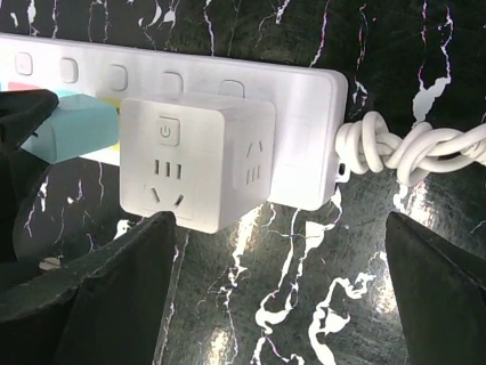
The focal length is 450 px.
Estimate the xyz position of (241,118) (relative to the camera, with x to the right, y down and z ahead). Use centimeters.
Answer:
(-0.1, -3.1, 21.3)

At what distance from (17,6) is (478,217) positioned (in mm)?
365

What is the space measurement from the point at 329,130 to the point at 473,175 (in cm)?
8.5

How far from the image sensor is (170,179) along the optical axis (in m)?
0.22

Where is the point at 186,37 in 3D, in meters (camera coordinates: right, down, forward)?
(-0.037, -0.097, 0.297)

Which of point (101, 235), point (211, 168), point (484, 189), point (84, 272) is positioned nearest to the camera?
point (84, 272)

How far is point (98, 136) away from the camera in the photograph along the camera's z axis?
26.8 centimetres

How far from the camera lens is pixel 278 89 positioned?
9.65 inches

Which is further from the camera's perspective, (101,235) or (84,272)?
(101,235)

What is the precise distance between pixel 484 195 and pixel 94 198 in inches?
11.20

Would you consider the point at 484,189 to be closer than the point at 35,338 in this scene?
No

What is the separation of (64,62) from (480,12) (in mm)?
259

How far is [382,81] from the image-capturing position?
0.808 feet

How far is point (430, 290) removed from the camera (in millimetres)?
102

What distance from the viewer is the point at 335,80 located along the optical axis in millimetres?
232

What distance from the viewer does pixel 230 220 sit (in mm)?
223

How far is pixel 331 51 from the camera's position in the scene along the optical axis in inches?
10.06
